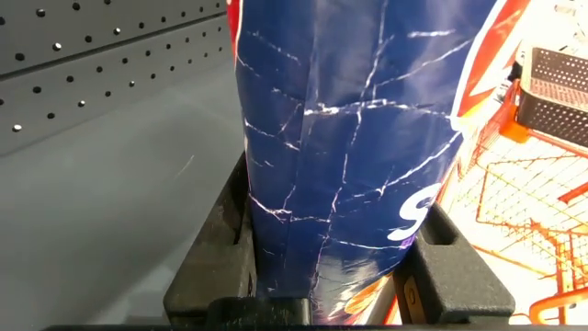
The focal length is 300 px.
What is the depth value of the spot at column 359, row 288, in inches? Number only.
3.5
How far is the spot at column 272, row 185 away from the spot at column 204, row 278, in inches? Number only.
1.0
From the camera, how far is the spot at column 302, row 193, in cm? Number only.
6.3
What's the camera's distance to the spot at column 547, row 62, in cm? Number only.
72.5
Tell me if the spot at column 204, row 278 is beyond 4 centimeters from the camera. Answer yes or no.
Yes.
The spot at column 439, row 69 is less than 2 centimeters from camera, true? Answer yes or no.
No.
